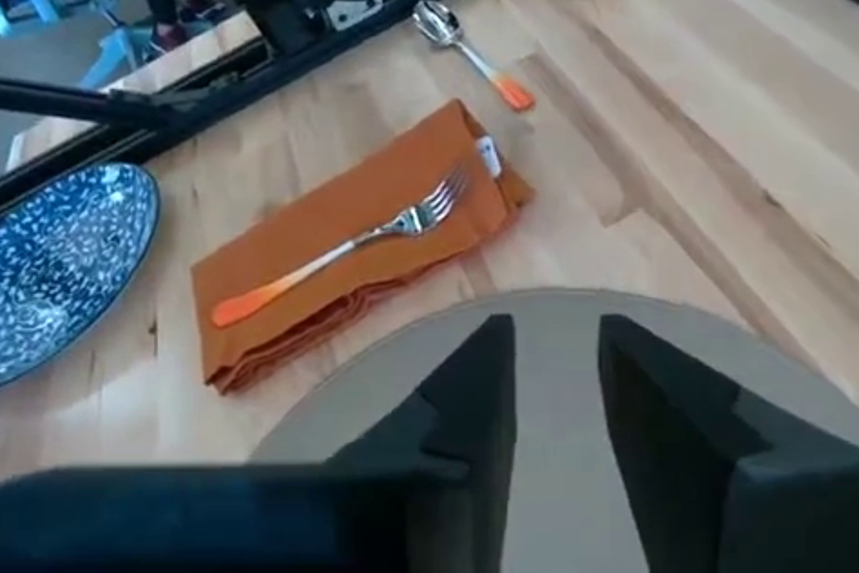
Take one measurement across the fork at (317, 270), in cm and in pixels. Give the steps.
Physical span ≈ 18.4 cm
Edge pixels: (218, 327), (465, 186)
Apparent span = sqrt((465 - 218)^2 + (327 - 186)^2) = 284 px
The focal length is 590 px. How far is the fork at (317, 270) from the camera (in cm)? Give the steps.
Distance from the camera = focal length * physical span / apparent span = 590 * 18.4 / 284 = 38.2 cm
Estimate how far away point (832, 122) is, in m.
0.35
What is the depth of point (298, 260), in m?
0.39
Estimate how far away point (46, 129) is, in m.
0.64
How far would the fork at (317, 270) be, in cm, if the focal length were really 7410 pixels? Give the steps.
Distance from the camera = focal length * physical span / apparent span = 7410 * 18.4 / 284 = 480.1 cm
